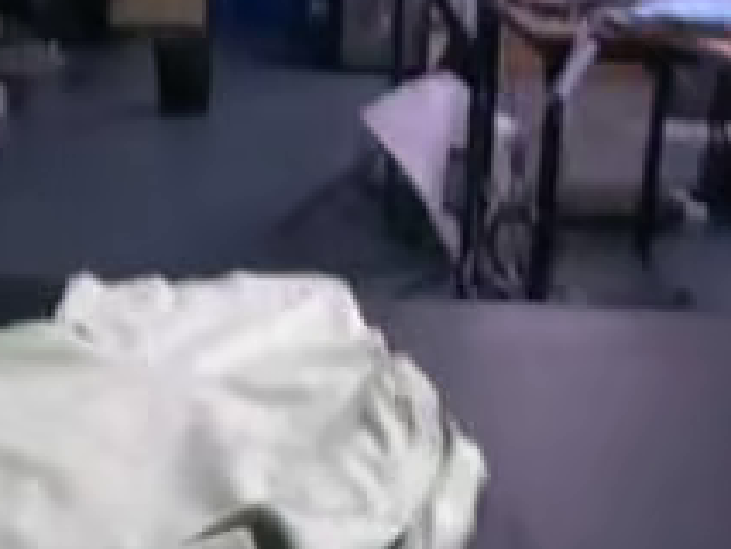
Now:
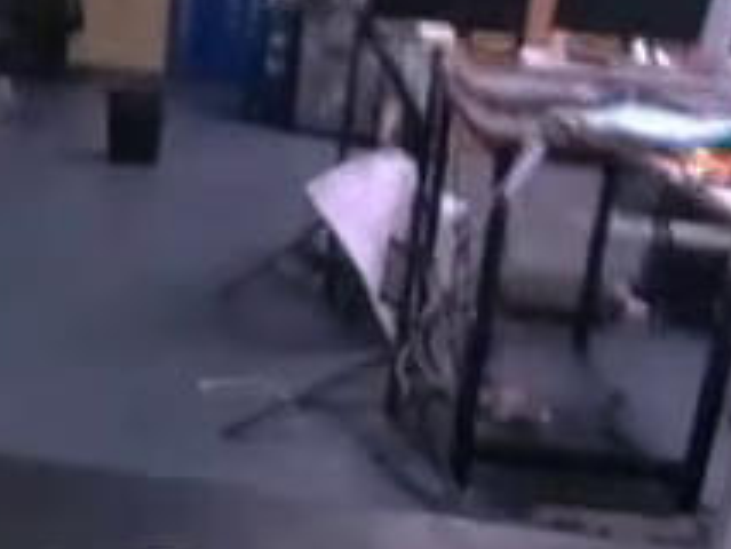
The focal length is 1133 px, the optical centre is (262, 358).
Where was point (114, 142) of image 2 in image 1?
[165, 93]
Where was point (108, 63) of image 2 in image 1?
[151, 20]
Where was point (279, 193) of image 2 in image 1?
[332, 127]
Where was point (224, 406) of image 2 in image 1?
hidden
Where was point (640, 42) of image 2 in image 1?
out of view
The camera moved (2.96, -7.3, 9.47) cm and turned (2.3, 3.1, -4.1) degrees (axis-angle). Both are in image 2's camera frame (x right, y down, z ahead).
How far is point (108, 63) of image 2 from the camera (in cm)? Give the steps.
In image 1: (151, 20)
Lens distortion: small
Without the rotation = (151, 20) rotated by (-2.3, -3.1, 4.1) degrees = (113, 58)
Shift in x = 113 - 108 = 5 px, too small to triangulate
Estimated depth ≈ 745.7 cm
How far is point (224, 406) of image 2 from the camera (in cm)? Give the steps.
In image 1: hidden, so can't triangulate
Estimated depth ≈ 271.0 cm
